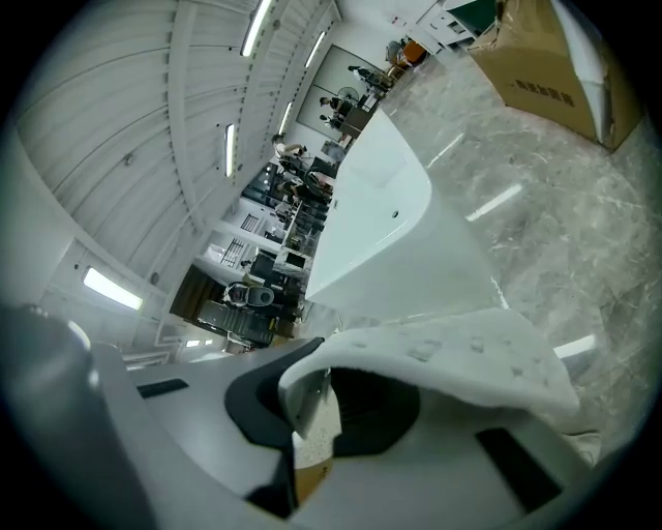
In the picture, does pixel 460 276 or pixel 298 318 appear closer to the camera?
pixel 460 276

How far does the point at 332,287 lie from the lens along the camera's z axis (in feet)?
2.07

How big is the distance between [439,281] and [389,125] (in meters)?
0.81

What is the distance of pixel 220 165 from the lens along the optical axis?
292.4cm

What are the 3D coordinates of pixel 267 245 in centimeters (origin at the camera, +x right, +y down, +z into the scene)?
(-164.4, -46.6, 393.5)

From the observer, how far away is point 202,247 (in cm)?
338.0

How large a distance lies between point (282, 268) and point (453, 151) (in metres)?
3.58

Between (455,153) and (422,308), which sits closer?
(422,308)

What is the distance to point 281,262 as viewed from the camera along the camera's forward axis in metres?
3.46

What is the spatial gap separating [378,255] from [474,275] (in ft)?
1.24

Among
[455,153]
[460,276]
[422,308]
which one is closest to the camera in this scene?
[460,276]

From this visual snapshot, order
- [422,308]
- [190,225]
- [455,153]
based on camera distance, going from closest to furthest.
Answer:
[422,308] < [455,153] < [190,225]

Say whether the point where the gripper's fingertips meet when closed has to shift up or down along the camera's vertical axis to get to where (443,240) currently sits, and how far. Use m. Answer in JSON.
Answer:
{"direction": "up", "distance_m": 0.109}

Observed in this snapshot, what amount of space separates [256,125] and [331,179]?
4253 mm

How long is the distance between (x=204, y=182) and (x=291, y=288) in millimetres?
3140

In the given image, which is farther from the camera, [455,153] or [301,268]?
[301,268]

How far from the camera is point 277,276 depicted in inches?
154.90

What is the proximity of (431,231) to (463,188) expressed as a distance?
0.85 meters

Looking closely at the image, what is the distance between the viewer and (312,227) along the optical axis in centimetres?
445.2

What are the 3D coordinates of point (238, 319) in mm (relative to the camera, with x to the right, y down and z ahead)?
(-2066, 1260, 3133)

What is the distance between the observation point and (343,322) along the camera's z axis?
4.888 ft

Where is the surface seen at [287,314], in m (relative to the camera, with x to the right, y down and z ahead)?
(-0.888, 1.048, 3.092)

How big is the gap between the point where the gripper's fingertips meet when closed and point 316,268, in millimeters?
782

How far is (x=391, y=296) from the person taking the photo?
0.63m

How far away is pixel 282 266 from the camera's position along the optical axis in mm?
3545

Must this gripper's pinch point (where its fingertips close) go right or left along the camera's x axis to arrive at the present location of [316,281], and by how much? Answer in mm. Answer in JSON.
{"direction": "left", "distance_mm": 64}

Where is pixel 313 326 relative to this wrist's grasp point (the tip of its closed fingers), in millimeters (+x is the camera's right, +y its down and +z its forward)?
(-221, 845, 2024)
